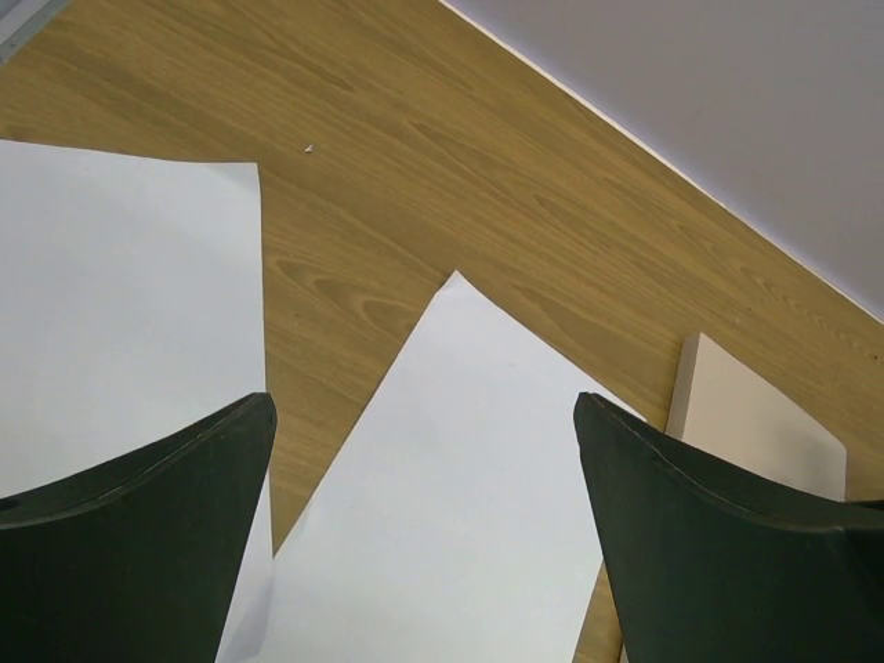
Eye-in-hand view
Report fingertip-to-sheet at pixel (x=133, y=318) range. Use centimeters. 23.9
